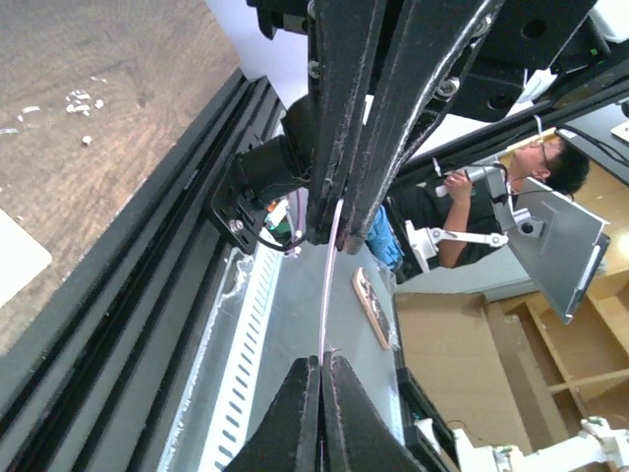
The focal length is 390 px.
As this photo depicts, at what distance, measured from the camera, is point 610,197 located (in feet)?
9.968

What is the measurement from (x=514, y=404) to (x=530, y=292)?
1.103 meters

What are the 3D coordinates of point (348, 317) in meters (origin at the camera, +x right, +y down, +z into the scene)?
(0.046, 0.119, 0.591)

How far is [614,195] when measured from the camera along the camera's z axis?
3025mm

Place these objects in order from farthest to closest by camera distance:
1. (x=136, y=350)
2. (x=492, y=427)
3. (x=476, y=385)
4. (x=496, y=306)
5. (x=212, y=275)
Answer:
(x=496, y=306)
(x=476, y=385)
(x=492, y=427)
(x=212, y=275)
(x=136, y=350)

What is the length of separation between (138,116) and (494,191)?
68.3 centimetres

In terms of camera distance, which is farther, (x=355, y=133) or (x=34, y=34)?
(x=34, y=34)

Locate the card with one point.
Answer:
(326,288)

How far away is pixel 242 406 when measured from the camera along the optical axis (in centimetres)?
30.1

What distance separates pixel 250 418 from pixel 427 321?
11.153 ft

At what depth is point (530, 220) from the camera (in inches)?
33.15

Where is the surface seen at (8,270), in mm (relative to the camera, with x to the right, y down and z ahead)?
(-153, 15, 187)

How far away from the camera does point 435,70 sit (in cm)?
7.9

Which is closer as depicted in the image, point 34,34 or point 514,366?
point 34,34

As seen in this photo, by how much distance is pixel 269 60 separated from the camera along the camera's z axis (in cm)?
65.7

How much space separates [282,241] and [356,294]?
239mm

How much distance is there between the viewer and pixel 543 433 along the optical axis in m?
2.914

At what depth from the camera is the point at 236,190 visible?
404mm
